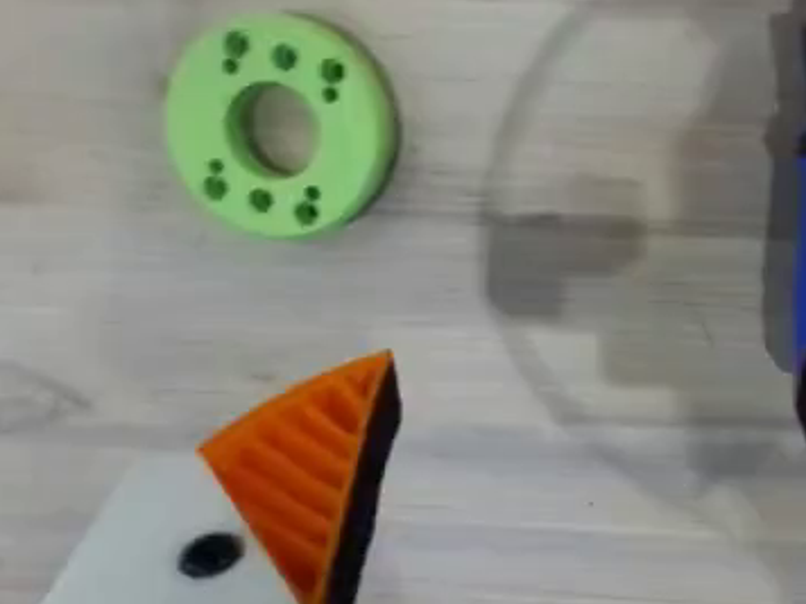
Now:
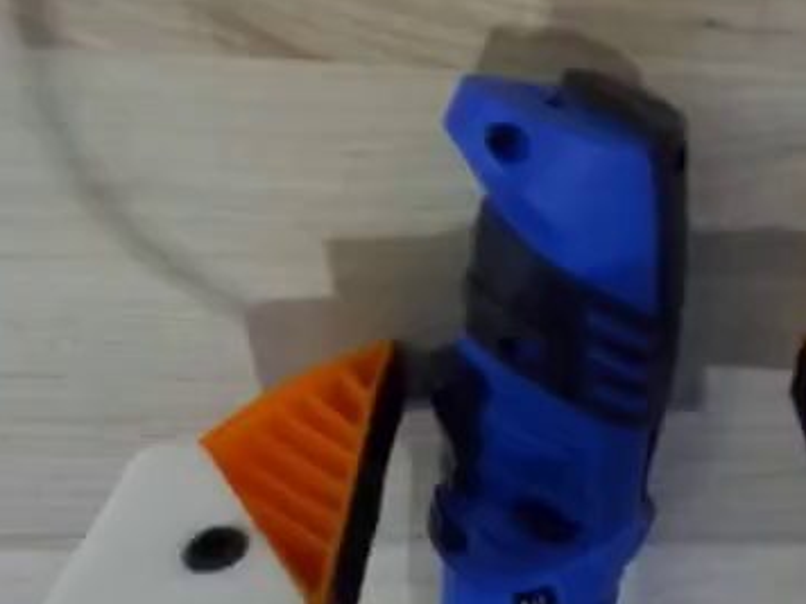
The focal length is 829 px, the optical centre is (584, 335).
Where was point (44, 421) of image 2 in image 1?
[576, 124]
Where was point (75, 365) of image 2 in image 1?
[606, 81]
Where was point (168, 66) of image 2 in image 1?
out of view
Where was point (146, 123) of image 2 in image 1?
out of view
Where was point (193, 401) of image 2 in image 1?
[665, 110]
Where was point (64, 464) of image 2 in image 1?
[578, 158]
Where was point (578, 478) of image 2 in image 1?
out of view
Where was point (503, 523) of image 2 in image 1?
out of view
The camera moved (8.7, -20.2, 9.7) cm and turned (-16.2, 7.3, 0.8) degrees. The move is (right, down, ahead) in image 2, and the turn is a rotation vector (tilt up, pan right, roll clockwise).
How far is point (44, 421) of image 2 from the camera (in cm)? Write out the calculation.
In image 1: (576, 124)
Lens distortion: small
With the camera's turn undone = (576, 124) rotated by (16.2, -7.3, -0.8) degrees = (456, -156)
Disparity in y = -156 - 421 = -577 px
Pixels from centre = -156 - 335 = -491 px
Depth = (focal length * move down - pixels from centre * move ahead) / disparity = (829 * (-20.2) - (-491) * 9.7) / (-577) = (-16745.8 - (-4762.7)) / (-577) = -11983.1 / (-577) = 20.8 cm
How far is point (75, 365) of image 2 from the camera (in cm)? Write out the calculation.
In image 1: (606, 81)
Lens distortion: small
With the camera's turn undone = (606, 81) rotated by (16.2, -7.3, -0.8) degrees = (489, -210)
Disparity in y = -210 - 365 = -575 px
Pixels from centre = -210 - 335 = -545 px
Depth = (focal length * move down - pixels from centre * move ahead) / disparity = (829 * (-20.2) - (-545) * 9.7) / (-575) = (-16745.8 - (-5286.5)) / (-575) = -11459.3 / (-575) = 19.9 cm
